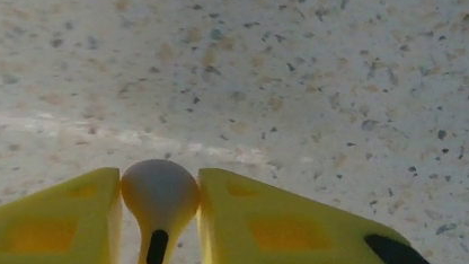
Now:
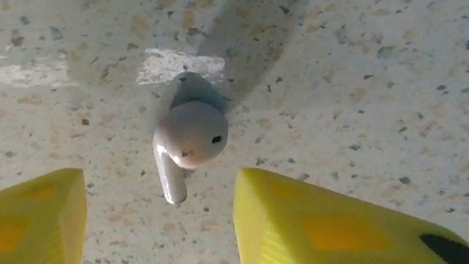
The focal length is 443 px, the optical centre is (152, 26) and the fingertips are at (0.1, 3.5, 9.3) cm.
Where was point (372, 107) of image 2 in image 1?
[349, 174]
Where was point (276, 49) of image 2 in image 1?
[277, 101]
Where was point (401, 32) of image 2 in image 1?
[385, 109]
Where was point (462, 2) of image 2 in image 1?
[439, 95]
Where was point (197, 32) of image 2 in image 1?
[213, 70]
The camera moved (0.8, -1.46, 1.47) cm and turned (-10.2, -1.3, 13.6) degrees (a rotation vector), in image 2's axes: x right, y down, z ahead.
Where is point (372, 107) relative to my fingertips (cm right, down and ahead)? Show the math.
Match in image 1: (349, 174)
Lens distortion: small
With the camera's turn undone = (349, 174) rotated by (10.2, 1.3, -13.6) degrees = (374, 43)
Shift in y = 43 - 107 = -64 px
Pixels from centre = 43 - 26 = 17 px
Depth = (focal length * move down - pixels from centre * move ahead) / shift = (443 * (-1.46) - 17 * 1.47) / (-64) = (-646.78 - 24.99) / (-64) = -671.77 / (-64) = 10.5 cm
Right of the camera = (x - centre x) * depth / focal length = (372 - 152) * 10.5 / 443 = 5.2 cm
Down from the camera = (y - centre y) * depth / focal length = (107 - 26) * 10.5 / 443 = 1.9 cm
From the fingertips = (right, down, depth) - fingertips = (5.2, 1.9, 10.5) - (0.1, 3.5, 9.3) = (5.1, -1.6, 1.2) cm
Between the fingers? no
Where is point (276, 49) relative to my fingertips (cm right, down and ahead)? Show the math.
Match in image 1: (277, 101)
Lens distortion: small
With the camera's turn undone = (277, 101) rotated by (10.2, 1.3, -13.6) degrees = (292, -10)
Shift in y = -10 - 49 = -59 px
Pixels from centre = -10 - 26 = -36 px
Depth = (focal length * move down - pixels from centre * move ahead) / shift = (443 * (-1.46) - (-36) * 1.47) / (-59) = (-646.78 - (-52.92)) / (-59) = -593.86 / (-59) = 10.1 cm
Right of the camera = (x - centre x) * depth / focal length = (276 - 152) * 10.1 / 443 = 2.8 cm
Down from the camera = (y - centre y) * depth / focal length = (49 - 26) * 10.1 / 443 = 0.5 cm
From the fingertips = (right, down, depth) - fingertips = (2.8, 0.5, 10.1) - (0.1, 3.5, 9.3) = (2.7, -3.0, 0.8) cm
Between the fingers? no
